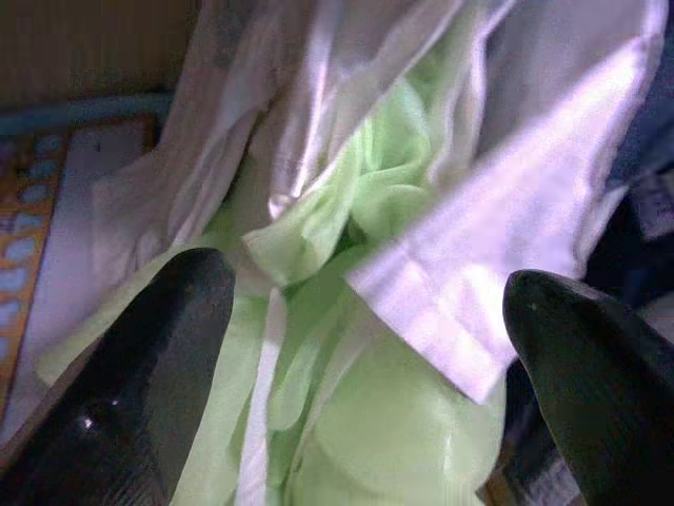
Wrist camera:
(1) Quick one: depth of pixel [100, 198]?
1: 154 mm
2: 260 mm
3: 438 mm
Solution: 3: 438 mm
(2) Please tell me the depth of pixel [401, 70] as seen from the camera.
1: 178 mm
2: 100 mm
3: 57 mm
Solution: 1: 178 mm
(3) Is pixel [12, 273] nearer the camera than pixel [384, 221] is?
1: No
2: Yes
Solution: 1: No
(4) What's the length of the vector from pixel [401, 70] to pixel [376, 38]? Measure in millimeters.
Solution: 16 mm
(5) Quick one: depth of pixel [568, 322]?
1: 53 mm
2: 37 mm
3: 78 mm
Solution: 3: 78 mm
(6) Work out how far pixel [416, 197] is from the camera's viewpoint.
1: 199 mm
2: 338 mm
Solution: 1: 199 mm
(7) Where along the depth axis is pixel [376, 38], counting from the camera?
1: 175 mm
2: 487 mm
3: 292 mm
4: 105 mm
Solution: 1: 175 mm
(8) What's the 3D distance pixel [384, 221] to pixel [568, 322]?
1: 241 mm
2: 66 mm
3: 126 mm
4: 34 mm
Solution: 3: 126 mm
